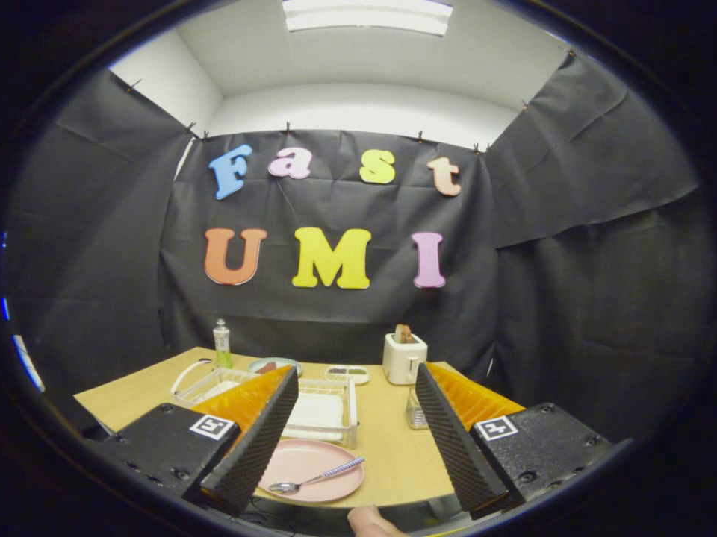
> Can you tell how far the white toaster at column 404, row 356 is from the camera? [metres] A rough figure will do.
Approximately 0.72 m
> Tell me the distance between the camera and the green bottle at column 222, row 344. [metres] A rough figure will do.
Approximately 0.71 m
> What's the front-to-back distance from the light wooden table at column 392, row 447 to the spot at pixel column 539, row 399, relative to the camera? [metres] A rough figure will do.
Approximately 0.27 m
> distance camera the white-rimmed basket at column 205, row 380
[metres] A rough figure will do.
Approximately 0.46 m
